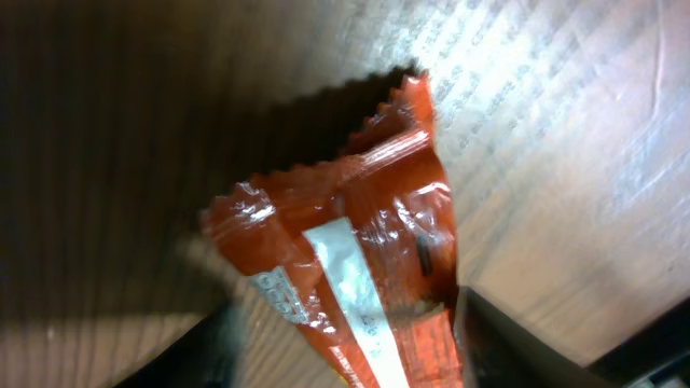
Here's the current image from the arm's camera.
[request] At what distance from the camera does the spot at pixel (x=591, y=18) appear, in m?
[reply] The camera is 0.074 m from the spot at pixel (x=591, y=18).
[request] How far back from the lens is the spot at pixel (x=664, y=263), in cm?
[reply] Looks like 16.6 cm.
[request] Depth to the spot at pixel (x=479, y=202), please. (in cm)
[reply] About 10.2 cm.
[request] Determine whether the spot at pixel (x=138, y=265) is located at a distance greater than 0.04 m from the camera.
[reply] yes
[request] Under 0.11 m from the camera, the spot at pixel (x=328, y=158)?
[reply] yes
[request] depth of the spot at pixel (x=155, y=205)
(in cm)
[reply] Its depth is about 7.5 cm.
